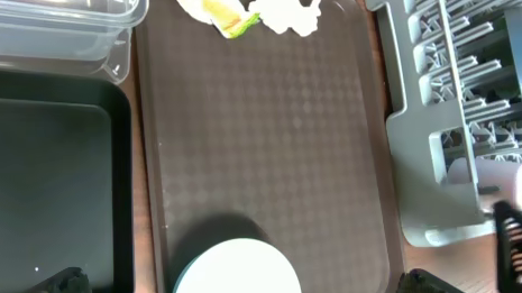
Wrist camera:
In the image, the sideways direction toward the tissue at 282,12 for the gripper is right.
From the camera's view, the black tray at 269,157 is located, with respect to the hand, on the right.
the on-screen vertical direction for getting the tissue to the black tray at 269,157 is down
